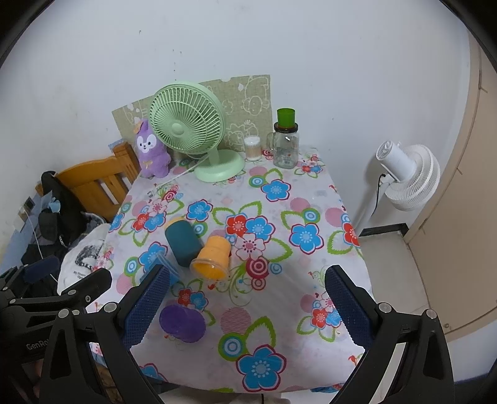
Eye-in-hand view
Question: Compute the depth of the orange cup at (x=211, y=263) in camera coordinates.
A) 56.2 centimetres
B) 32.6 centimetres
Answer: B

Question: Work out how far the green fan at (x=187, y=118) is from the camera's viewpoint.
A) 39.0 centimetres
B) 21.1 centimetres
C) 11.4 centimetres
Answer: A

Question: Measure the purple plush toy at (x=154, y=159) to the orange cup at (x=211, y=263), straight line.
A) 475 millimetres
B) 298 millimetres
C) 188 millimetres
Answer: A

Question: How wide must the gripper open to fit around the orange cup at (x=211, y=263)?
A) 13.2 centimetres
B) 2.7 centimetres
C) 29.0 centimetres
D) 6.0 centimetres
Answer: D

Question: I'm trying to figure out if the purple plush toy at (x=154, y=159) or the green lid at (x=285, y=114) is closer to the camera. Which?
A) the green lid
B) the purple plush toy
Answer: A

